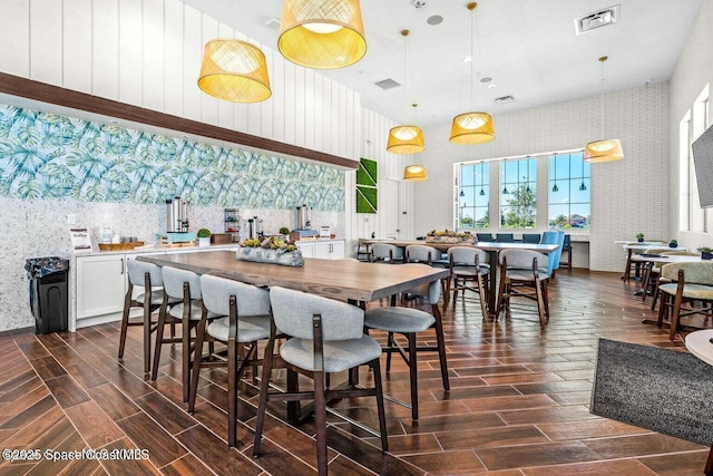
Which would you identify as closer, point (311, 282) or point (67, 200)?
point (311, 282)

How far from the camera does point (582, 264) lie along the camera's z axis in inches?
372

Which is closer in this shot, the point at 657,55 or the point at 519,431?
the point at 519,431

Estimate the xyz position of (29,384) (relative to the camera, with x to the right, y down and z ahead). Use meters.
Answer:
(-2.40, 1.07, 2.65)

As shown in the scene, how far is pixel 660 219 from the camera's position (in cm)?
823

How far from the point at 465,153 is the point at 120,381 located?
34.1 feet

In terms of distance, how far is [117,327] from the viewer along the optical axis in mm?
4152

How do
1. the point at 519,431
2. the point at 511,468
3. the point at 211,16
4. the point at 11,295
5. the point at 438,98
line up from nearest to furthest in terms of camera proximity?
the point at 511,468 → the point at 519,431 → the point at 11,295 → the point at 211,16 → the point at 438,98

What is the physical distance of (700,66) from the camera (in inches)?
216

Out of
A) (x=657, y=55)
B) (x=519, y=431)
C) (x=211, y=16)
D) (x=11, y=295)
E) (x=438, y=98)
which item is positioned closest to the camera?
(x=519, y=431)

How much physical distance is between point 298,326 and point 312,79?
6.73 metres

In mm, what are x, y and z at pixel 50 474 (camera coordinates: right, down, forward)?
(-1455, 1124, 1715)

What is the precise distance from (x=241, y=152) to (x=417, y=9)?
3609 millimetres

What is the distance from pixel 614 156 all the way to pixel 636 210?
9.09 ft

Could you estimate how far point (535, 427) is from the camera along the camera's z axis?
2.11 m

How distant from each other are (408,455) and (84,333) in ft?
12.4

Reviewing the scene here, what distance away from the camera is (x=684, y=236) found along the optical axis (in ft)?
22.2

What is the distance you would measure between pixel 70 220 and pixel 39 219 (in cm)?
29

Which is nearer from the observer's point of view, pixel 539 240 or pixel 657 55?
pixel 657 55

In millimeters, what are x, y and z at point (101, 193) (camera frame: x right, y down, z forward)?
(-3267, -572, 4625)

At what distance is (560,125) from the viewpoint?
944 cm

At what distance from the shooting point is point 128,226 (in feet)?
16.0

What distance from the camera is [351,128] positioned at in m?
8.43
